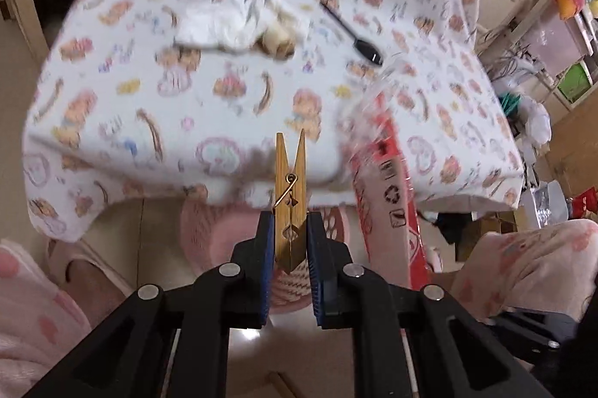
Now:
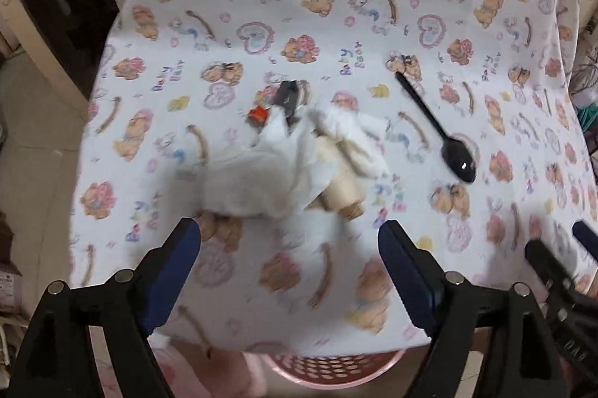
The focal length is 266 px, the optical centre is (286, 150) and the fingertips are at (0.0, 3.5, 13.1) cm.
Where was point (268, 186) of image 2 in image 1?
[227, 24]
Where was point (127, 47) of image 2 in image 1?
out of view
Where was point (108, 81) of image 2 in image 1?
out of view
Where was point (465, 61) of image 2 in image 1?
[376, 5]
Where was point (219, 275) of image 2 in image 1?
[178, 87]
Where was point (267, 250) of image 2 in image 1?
[220, 72]
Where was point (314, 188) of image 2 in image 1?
[261, 24]
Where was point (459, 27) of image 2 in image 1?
out of view
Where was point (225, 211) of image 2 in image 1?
[191, 41]
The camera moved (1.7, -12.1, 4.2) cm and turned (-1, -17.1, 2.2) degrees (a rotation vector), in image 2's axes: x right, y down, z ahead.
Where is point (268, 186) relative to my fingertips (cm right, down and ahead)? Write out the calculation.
Same point in image 1: (227, 24)
Lens distortion: too large to triangulate
Depth by eye: about 15.0 cm
Right of the camera = (x - centre x) * depth / focal length = (268 - 286) * 15.0 / 266 = -1.0 cm
Down from the camera = (y - centre y) * depth / focal length = (186 - 150) * 15.0 / 266 = 2.0 cm
From the fingertips = (right, down, depth) - fingertips = (-1.0, 2.0, 15.0) - (0.0, 3.5, 13.1) = (-1.0, -1.5, 1.9) cm
Between the fingers? no
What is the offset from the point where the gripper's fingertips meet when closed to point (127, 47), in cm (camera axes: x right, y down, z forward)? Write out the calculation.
Same point in image 1: out of view, so can't triangulate
Depth by eye: about 22.4 cm
Right of the camera: about -16.5 cm
Down from the camera: about -10.7 cm
From the fingertips = (right, down, depth) - fingertips = (-16.5, -10.7, 22.4) - (0.0, 3.5, 13.1) = (-16.5, -14.2, 9.3) cm
Between the fingers? no
